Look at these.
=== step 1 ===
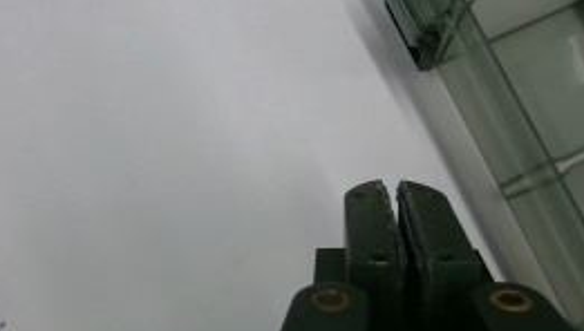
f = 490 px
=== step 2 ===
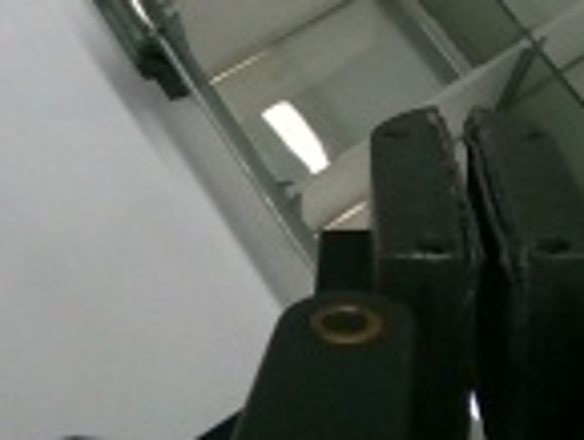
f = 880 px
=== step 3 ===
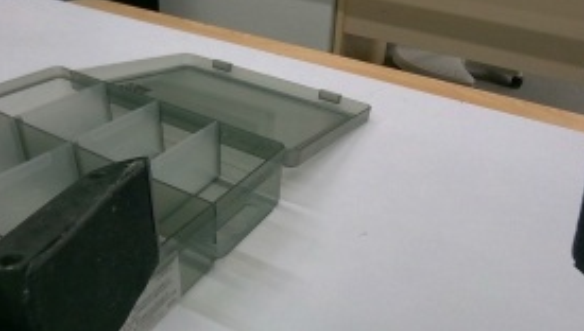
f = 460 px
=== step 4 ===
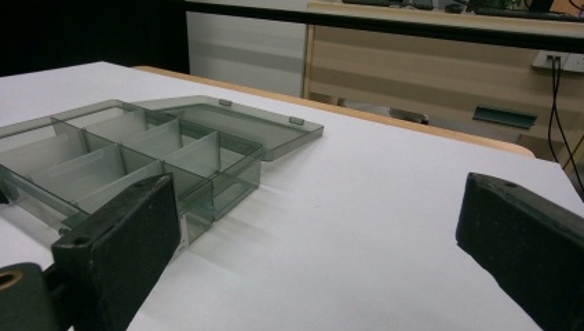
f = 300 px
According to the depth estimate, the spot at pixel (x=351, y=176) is 292 mm from the camera.
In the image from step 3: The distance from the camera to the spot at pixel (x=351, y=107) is 384 mm.
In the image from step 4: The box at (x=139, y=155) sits 225 mm from the camera.
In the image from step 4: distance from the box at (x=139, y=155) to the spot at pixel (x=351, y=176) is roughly 186 mm
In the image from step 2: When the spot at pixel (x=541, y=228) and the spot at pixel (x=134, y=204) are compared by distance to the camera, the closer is the spot at pixel (x=541, y=228).
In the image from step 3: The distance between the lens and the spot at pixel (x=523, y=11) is 1211 mm.
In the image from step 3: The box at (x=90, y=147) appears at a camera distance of 267 mm.
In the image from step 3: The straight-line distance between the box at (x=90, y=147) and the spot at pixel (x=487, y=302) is 227 mm.
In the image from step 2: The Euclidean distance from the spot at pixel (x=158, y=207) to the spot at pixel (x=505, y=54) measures 92 mm.
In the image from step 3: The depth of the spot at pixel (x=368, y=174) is 315 mm.
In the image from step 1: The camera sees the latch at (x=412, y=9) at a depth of 132 mm.
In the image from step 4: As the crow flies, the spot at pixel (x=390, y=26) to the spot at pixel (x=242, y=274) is 1017 mm.
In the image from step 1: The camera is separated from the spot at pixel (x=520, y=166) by 120 mm.
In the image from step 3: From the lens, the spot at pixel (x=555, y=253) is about 251 mm away.
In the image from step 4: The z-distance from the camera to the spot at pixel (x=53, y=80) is 500 mm.
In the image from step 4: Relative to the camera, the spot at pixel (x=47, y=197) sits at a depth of 179 mm.
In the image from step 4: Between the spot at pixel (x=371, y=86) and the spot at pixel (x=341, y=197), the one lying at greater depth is the spot at pixel (x=371, y=86).
